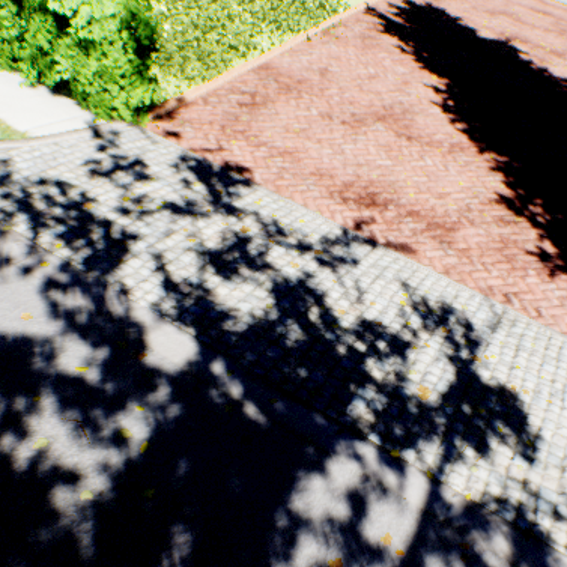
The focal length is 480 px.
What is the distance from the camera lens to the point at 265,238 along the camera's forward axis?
23.0 feet

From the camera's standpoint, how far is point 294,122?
979cm

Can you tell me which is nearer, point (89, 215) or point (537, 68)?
point (89, 215)

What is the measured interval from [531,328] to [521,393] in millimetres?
1411

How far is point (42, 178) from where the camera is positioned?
738cm

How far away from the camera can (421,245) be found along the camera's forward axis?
745 centimetres

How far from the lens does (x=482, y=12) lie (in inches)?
660

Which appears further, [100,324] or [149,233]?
[149,233]

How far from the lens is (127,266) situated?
243 inches

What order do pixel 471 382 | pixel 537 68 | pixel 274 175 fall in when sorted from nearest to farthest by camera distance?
pixel 471 382 < pixel 274 175 < pixel 537 68

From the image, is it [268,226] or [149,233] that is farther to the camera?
[268,226]

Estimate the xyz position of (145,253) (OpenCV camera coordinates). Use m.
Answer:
(-1.64, -0.31, 6.39)

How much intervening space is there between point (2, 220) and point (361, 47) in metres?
9.53

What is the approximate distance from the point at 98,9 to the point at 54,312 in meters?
4.70

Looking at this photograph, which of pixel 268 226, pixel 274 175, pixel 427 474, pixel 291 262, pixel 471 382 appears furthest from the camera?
pixel 274 175

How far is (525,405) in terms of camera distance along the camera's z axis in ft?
16.6

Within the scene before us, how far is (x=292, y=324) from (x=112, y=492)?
8.46 feet

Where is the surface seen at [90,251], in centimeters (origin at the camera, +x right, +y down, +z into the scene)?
(-223, -31, 631)

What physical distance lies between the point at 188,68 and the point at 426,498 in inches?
387

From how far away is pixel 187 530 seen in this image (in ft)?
12.4

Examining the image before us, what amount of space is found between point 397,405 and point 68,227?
457cm

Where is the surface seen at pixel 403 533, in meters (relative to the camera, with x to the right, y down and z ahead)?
(1.04, 2.19, 3.83)

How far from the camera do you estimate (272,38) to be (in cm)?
1248
